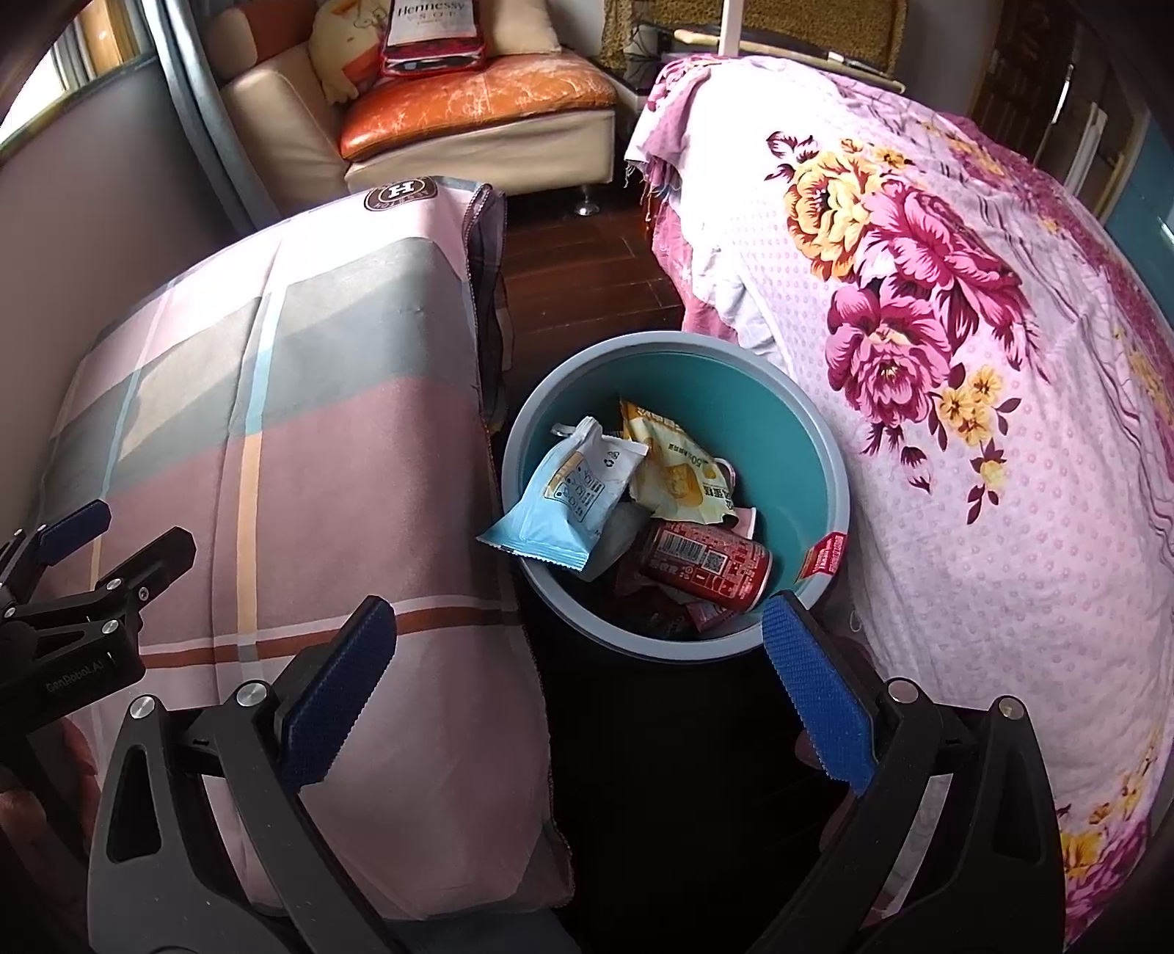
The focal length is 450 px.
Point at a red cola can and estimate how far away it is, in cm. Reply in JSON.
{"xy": [715, 564], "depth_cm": 31.6}
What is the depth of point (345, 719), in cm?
7.5
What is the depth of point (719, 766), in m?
0.352
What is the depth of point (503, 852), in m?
0.169
